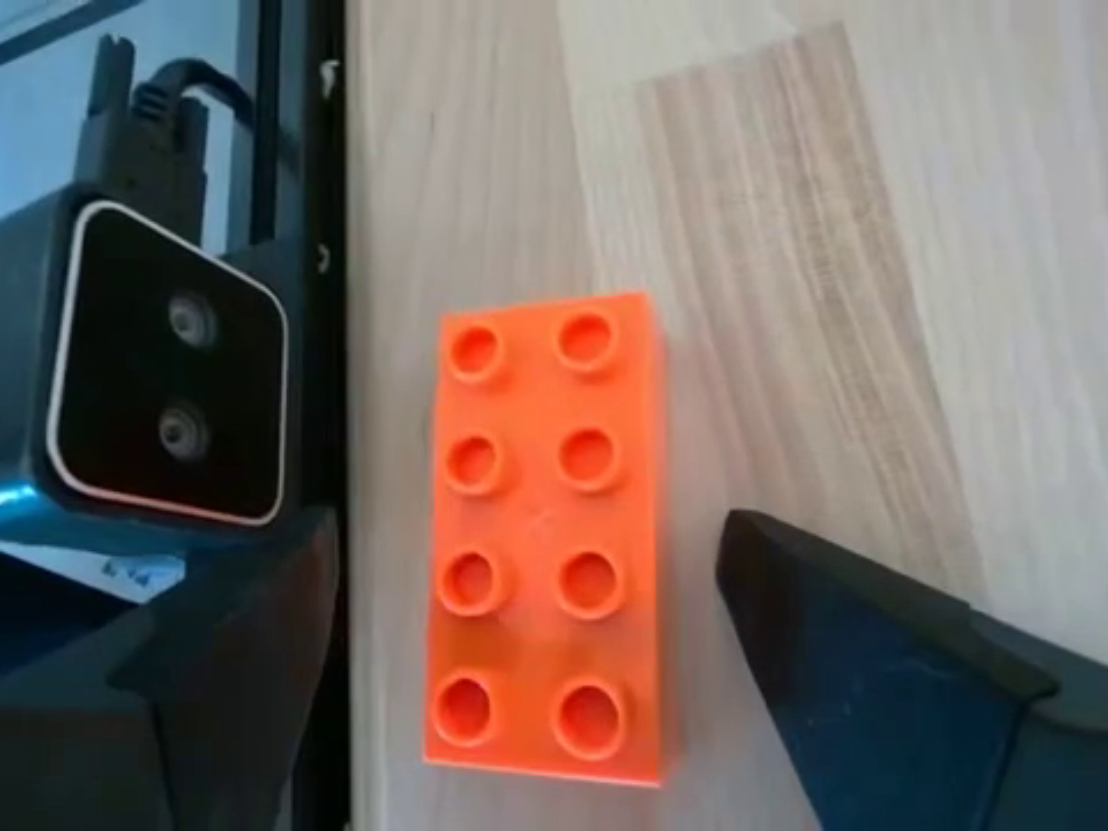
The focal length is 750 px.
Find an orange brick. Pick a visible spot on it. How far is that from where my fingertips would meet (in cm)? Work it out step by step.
Where the fingertips would meet: pixel (540, 542), depth ≈ 10.9 cm
Orange brick: pixel (550, 391), depth ≈ 10.4 cm
Ahead = object depth - fingertip depth = 10.4 - 10.9 = -0.5 cm
Right of the fingertips ≈ 0.1 cm
Down from the fingertips ≈ -2.2 cm
Straight-line distance = sqrt(ahead^2 + right^2 + down^2) = sqrt((-0.5)^2 + 0.1^2 + (-2.2)^2) = 2.3 cm
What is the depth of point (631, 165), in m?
0.132
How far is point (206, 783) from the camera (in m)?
0.062
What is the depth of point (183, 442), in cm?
11.0
